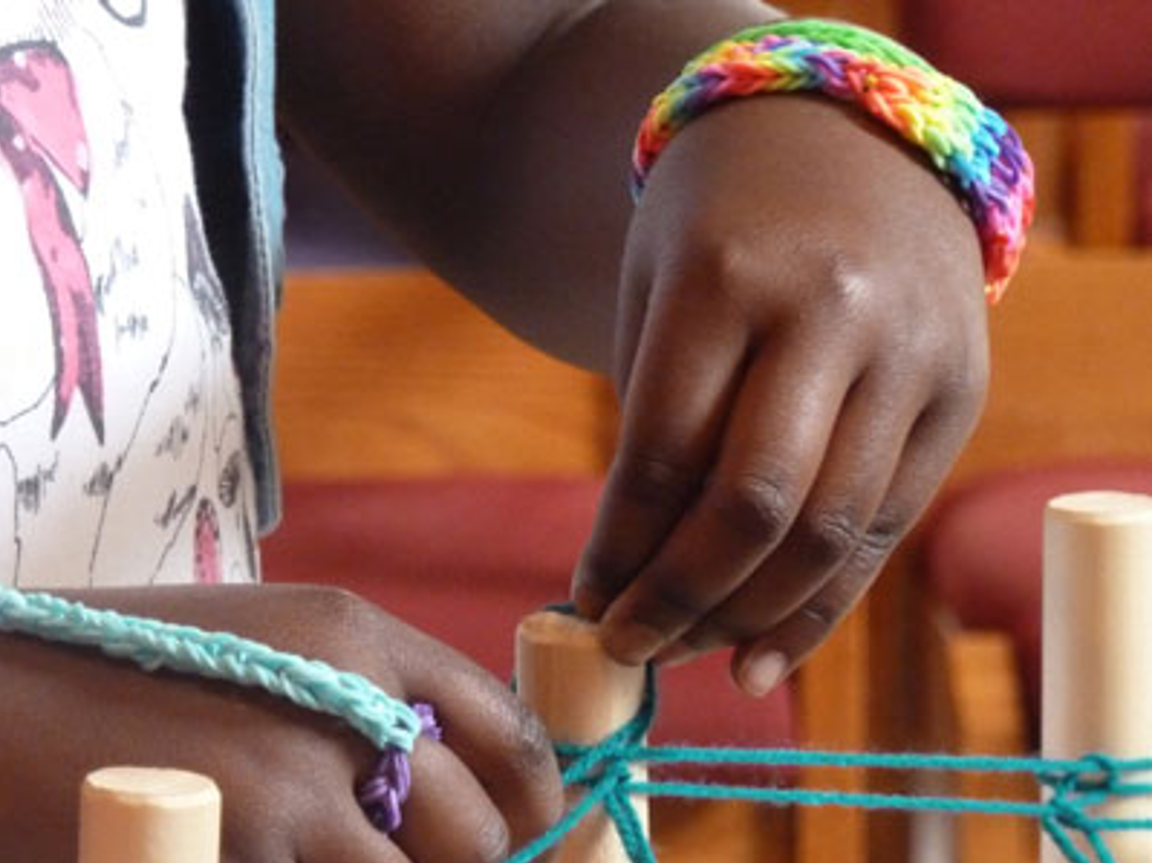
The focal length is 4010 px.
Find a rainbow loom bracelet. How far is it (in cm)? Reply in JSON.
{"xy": [884, 99], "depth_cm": 65.7}
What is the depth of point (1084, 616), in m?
0.634
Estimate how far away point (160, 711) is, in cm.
55.1
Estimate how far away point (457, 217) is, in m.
0.805
